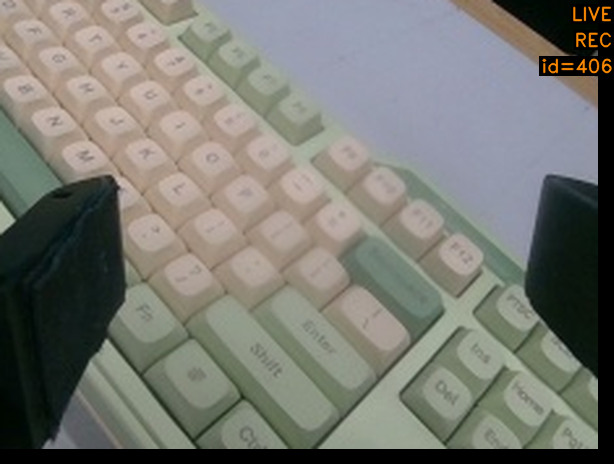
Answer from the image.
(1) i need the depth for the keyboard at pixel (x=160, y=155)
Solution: Approx. 201 mm.
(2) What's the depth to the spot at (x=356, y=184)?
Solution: Approx. 221 mm.
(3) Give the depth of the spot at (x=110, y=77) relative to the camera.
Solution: Approx. 217 mm.
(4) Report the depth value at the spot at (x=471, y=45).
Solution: Approx. 398 mm.
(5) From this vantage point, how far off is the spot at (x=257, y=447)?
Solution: Approx. 154 mm.
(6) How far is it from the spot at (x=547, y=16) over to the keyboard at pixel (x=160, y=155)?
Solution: Approx. 1677 mm.
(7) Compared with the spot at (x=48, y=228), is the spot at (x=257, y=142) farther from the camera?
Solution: Yes.
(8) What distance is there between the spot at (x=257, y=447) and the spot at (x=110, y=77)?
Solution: Approx. 147 mm.
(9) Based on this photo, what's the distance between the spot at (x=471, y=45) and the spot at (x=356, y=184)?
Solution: Approx. 232 mm.
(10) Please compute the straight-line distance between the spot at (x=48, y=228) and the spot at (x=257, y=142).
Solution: Approx. 143 mm.
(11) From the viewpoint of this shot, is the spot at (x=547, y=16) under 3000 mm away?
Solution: Yes.
